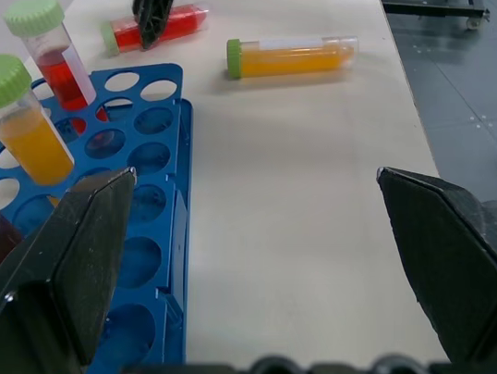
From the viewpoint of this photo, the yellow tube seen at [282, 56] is 32.4cm away.
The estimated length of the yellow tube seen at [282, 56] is 11.4cm.
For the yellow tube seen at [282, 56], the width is 3.0cm.
